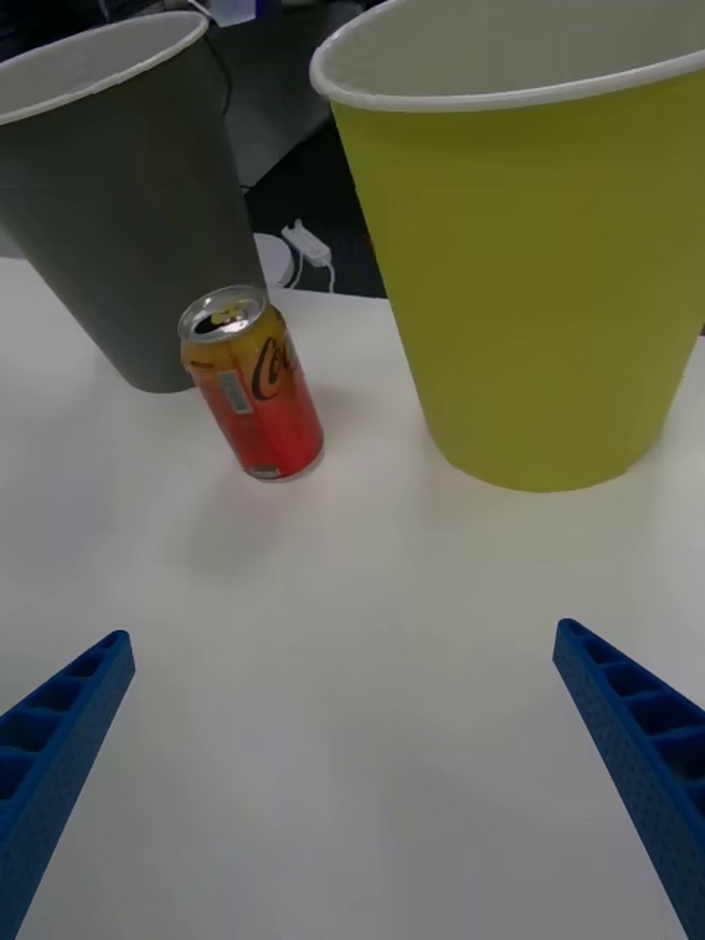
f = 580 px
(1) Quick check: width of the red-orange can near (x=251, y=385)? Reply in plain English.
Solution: Close to 63 millimetres.
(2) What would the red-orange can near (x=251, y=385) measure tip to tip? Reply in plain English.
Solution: 130 millimetres, roughly.
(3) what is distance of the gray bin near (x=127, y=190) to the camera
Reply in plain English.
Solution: The gray bin near (x=127, y=190) sits about 374 millimetres away.
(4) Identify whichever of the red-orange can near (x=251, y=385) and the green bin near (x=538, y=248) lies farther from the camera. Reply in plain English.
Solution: Farther: the red-orange can
